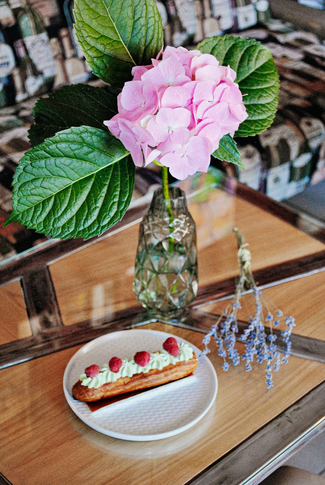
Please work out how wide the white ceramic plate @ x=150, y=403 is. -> Just about 16.3 cm.
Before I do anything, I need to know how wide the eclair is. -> That'd be about 3.7 cm.
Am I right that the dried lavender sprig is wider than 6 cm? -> Yes.
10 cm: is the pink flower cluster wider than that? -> Yes.
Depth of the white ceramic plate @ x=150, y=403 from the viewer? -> I'd say 85.6 cm.
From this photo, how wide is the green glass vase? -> 7.2 cm
